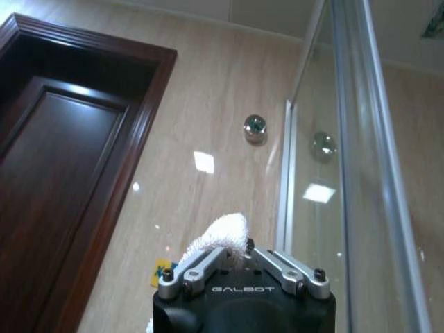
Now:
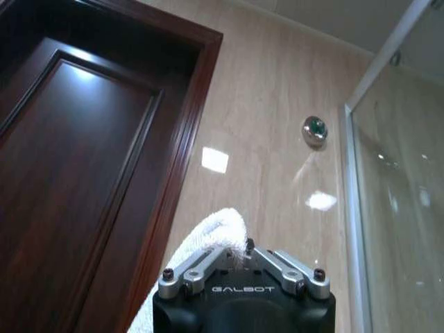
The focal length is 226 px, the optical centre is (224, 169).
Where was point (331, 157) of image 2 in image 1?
[269, 151]
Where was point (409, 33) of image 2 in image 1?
[316, 31]
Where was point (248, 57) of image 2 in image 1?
[200, 67]
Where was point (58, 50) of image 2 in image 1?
[44, 84]
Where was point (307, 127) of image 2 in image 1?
[247, 126]
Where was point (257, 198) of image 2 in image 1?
[193, 194]
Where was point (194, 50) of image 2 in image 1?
[152, 69]
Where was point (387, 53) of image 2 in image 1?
[307, 49]
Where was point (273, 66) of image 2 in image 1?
[223, 73]
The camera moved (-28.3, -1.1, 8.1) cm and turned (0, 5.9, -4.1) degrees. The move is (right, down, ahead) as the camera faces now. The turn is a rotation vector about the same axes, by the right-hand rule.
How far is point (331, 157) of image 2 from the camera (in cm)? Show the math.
In image 1: (269, 151)
Lens distortion: small
Corrected for the turn = (269, 151) rotated by (0, -5.9, 4.1) degrees = (246, 154)
Parallax in x = 246 - 331 = -85 px
Pixels from centre = 246 - 224 = 22 px
Depth = (focal length × move right - pixels from centre × move ahead) / parallax = (226 × (-28.3) - 22 × 8.1) / (-85) = (-6395.8 - 178.2) / (-85) = -6574 / (-85) = 77.3 cm
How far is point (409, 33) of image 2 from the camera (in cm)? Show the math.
In image 1: (316, 31)
Lens distortion: small, but non-square pixels can throw off triangulation
Depth ≈ 61.8 cm
